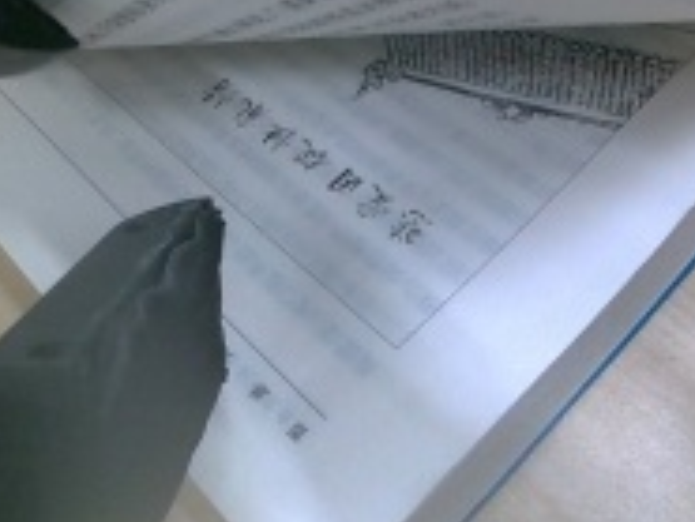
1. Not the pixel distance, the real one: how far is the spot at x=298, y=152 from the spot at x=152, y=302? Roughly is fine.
Approximately 0.08 metres
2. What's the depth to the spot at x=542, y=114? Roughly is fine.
Approximately 0.15 metres
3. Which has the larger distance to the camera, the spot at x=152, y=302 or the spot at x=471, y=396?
The spot at x=471, y=396
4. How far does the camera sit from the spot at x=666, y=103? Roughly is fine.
Approximately 0.15 metres
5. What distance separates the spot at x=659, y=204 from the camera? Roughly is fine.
Approximately 0.14 metres
